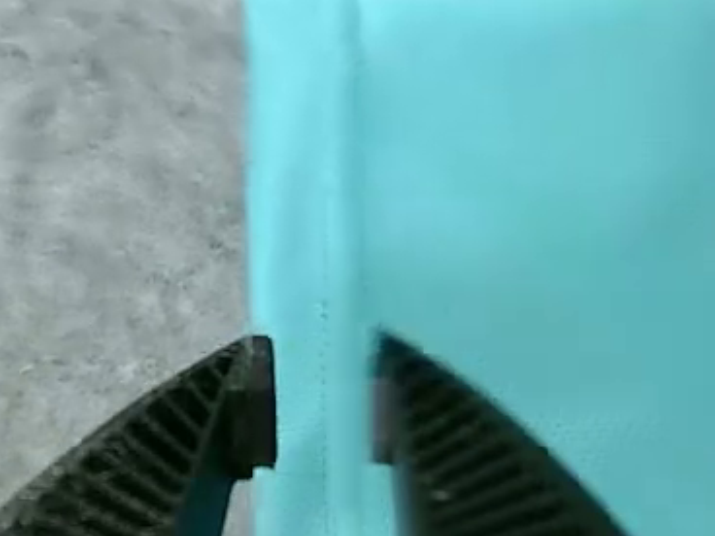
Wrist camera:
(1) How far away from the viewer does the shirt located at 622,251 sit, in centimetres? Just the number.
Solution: 15.9
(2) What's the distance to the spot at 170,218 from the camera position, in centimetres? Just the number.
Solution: 16.0
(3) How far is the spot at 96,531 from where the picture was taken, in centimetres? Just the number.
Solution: 9.1
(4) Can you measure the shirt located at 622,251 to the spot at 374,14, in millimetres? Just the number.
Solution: 61
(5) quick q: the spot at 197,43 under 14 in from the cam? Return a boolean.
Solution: True
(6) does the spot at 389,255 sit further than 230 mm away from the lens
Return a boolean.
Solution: False
